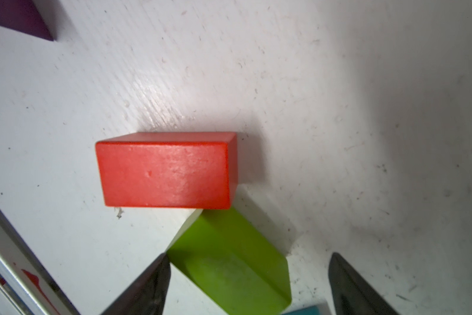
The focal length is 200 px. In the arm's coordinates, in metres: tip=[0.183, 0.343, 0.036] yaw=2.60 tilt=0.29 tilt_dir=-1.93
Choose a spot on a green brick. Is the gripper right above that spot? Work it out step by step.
Green brick: pixel (224, 256)
Spot straight below the gripper: (251, 263)
Error right in the picture ≈ -0.013 m
Error up in the picture ≈ 0.005 m
Picture right, in the arm's axes = (cos(yaw), sin(yaw)) = (cos(2.60), sin(2.60)) = (-0.857, 0.516)
Picture up, in the arm's axes = (-sin(yaw), cos(yaw)) = (-0.516, -0.857)
Move = error right × picture right + error up × picture up = -0.013 × (-0.857, 0.516) + 0.005 × (-0.516, -0.857) = (0.009, -0.011) m
Goal = tip + move = (0.183, 0.343) + (0.009, -0.011) = (0.192, 0.332) m
Distance to move = √(0.009² + (-0.011)²) = 0.014 m
Lined up (within 0.02 m)? 0.014 < 0.02, so yes
